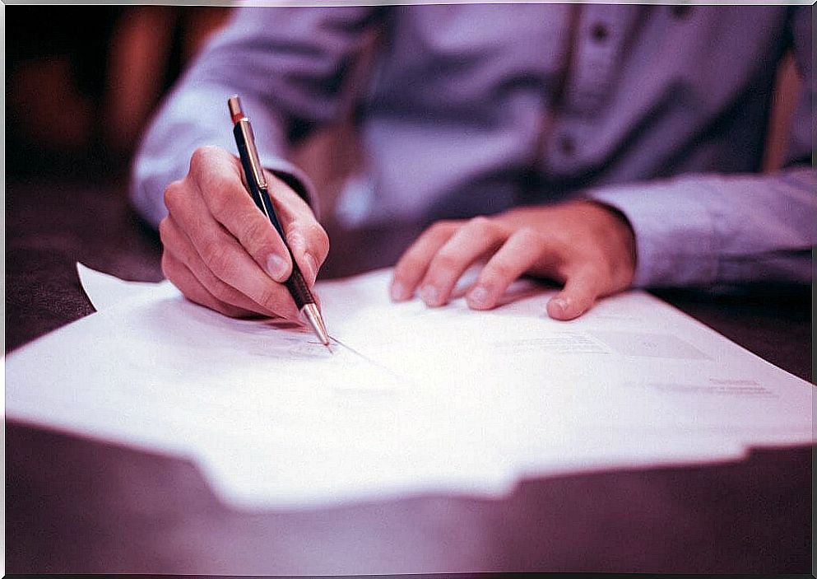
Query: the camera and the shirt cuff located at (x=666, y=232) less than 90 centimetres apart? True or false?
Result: true
